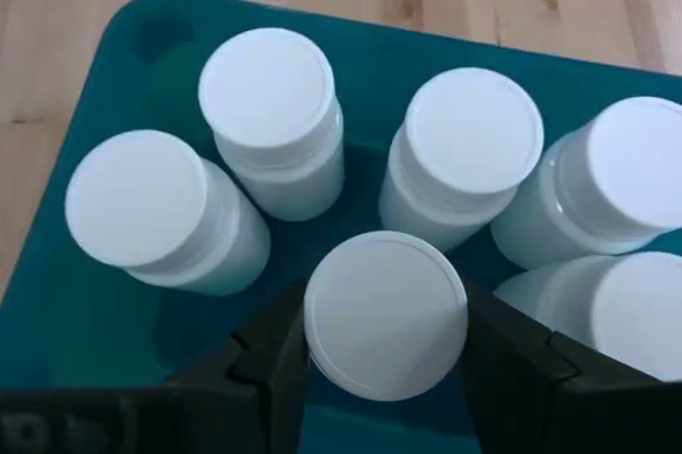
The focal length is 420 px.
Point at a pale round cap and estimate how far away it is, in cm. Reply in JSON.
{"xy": [473, 118], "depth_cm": 10.8}
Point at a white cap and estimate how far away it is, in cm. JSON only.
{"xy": [386, 312], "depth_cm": 8.9}
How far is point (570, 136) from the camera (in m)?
0.119
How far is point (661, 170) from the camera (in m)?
0.104
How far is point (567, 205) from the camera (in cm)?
11.7
